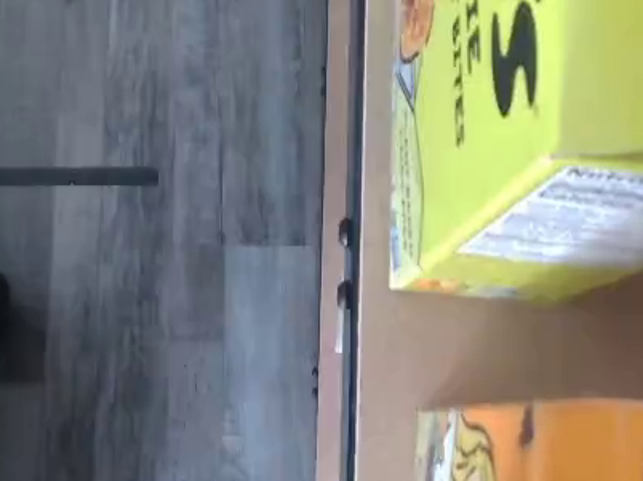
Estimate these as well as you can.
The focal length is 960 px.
What's the distance to the tan shelf board at x=567, y=349 from the camera position?
around 279 mm
Between the tan shelf board at x=567, y=349 and the spot at pixel x=264, y=254, what's the distance?
around 748 mm
Let me know the depth of the spot at pixel x=10, y=448.
around 971 mm
How far is the spot at pixel x=603, y=414 away from the spot at pixel x=435, y=226?
around 91 mm
Check: the spot at pixel x=16, y=120 nearer than 600 mm to camera? Return a boolean.
false
What's the range from the camera to the spot at pixel x=603, y=414?
around 127 mm
